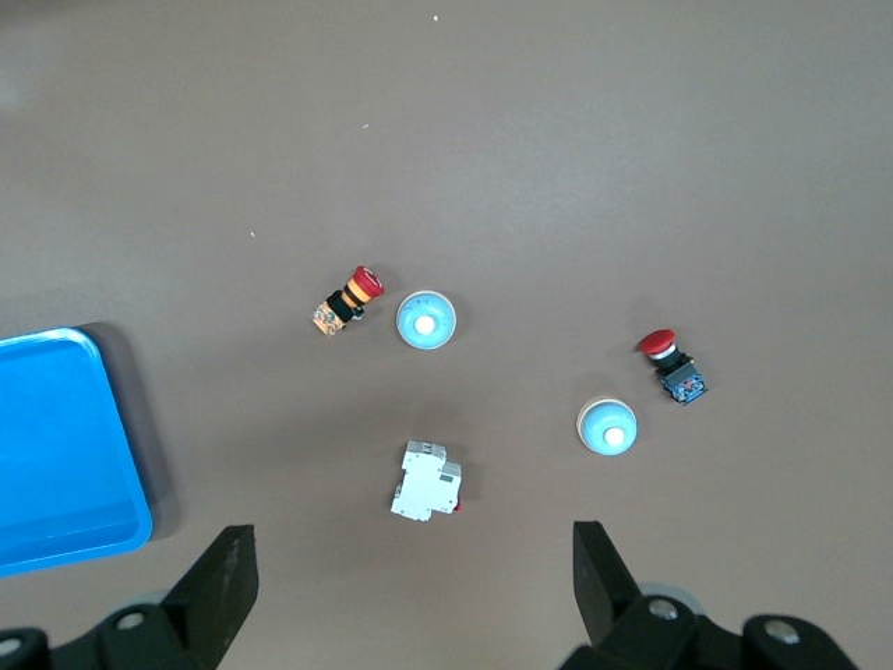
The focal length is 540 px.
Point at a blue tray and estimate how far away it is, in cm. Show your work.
Position in the image: (73, 499)
Endpoints: (34, 333), (78, 559)
Size in pixels = √((78 - 34)² + (559 - 333)²) = 230 px
Actual size ≈ 26.4 cm
Distance from the camera = focal length × actual size / size in pixels = 540 × 26.4 / 230 = 62.0 cm
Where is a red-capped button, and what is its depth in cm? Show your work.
Position in the image: (659, 341)
Endpoints: (642, 350), (674, 333)
Size in pixels = √((674 - 642)² + (350 - 333)²) = 36 px
Actual size ≈ 3.6 cm
Distance from the camera = focal length × actual size / size in pixels = 540 × 3.6 / 36 = 54.0 cm
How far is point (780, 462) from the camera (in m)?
0.61
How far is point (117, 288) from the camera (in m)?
0.59
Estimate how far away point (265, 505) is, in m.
0.63
